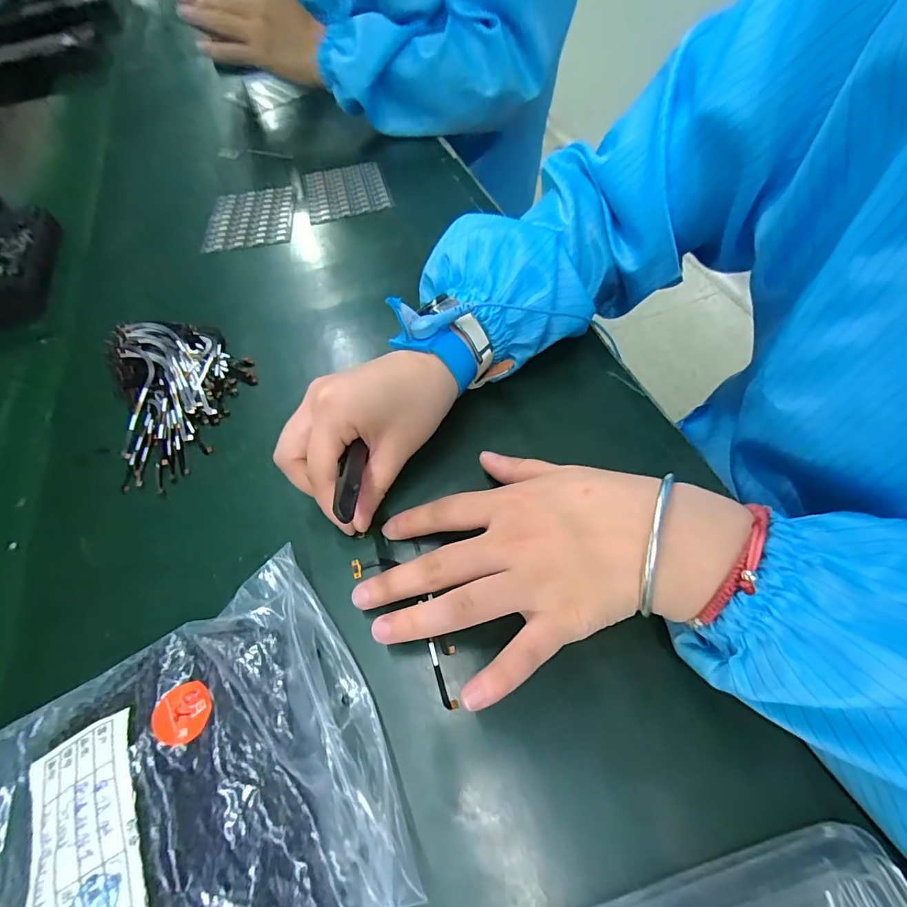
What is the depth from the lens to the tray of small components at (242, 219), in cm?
42.1
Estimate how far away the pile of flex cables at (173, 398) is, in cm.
29.7
